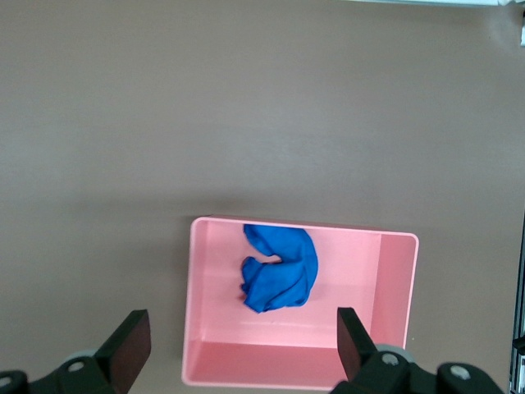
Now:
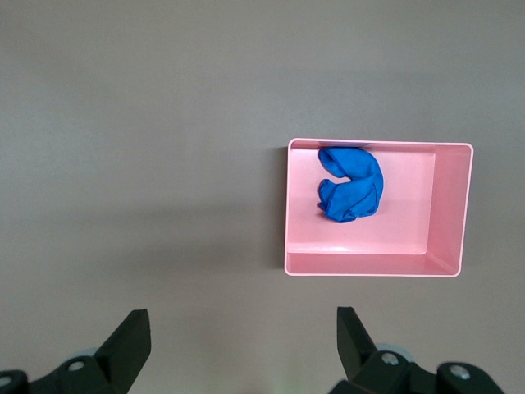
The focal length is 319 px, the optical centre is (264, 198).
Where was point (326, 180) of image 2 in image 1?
[251, 259]
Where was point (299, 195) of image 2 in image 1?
[218, 274]
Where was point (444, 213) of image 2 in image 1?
[387, 306]
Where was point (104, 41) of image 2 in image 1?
out of view
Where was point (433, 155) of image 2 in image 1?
[378, 236]
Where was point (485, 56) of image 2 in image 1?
[439, 125]
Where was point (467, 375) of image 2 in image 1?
on the gripper
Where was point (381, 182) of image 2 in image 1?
[315, 265]
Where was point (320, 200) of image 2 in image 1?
[243, 281]
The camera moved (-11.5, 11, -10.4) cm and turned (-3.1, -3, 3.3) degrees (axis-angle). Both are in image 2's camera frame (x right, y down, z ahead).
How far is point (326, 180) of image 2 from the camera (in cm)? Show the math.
Same point in image 1: (251, 259)
Lens distortion: small
With the camera's turn undone = (251, 259) rotated by (3.1, 3, -3.3) degrees = (271, 241)
Shift in y = 241 - 180 = 61 px
Pixels from centre = 241 - 198 = 43 px
Depth = (focal length · move down - pixels from centre · move ahead) / shift = (319 · 11 - 43 · (-10.4)) / 61 = (3509 - (-447.2)) / 61 = 3956.2 / 61 = 64.9 cm
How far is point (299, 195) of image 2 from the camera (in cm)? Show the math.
Same point in image 1: (218, 274)
Lens distortion: small
With the camera's turn undone = (218, 274) rotated by (3.1, 3, -3.3) degrees = (239, 258)
Shift in y = 258 - 195 = 63 px
Pixels from centre = 258 - 198 = 60 px
Depth = (focal length · move down - pixels from centre · move ahead) / shift = (319 · 11 - 60 · (-10.4)) / 63 = (3509 - (-624)) / 63 = 4133 / 63 = 65.6 cm
